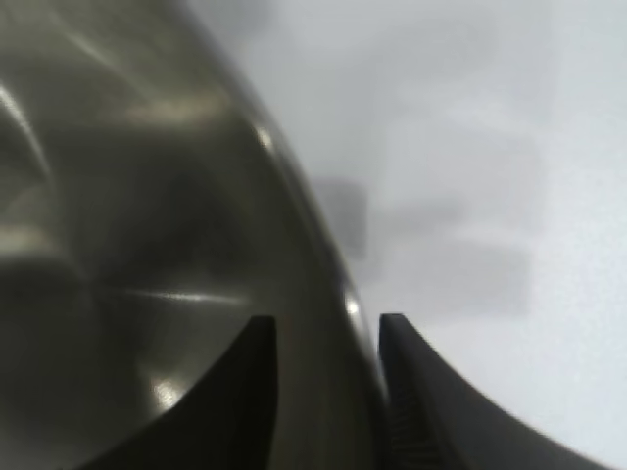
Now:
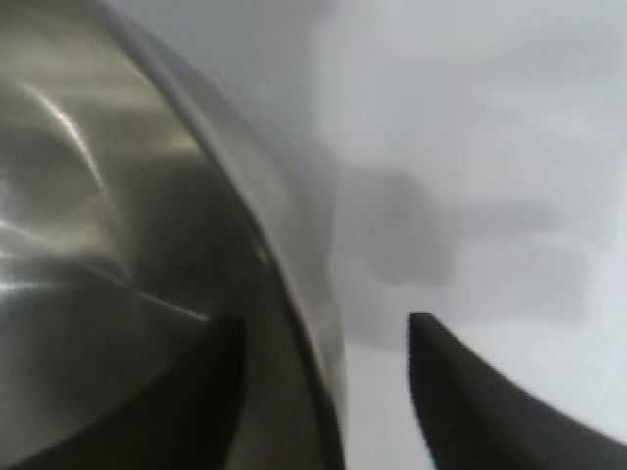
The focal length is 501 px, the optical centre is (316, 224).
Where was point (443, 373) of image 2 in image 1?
on the gripper
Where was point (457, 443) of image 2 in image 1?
on the gripper
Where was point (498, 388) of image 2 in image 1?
on the gripper
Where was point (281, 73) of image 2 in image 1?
out of view
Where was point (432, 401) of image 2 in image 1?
on the gripper
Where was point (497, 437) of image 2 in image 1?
on the gripper
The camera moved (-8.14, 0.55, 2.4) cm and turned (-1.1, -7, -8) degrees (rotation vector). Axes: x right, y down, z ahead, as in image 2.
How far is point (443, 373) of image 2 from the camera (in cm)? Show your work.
Same point in image 1: it moves with the camera, so can't triangulate
Depth ≈ 9.4 cm
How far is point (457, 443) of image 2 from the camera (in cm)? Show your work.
Same point in image 1: it moves with the camera, so can't triangulate
Depth ≈ 8.8 cm
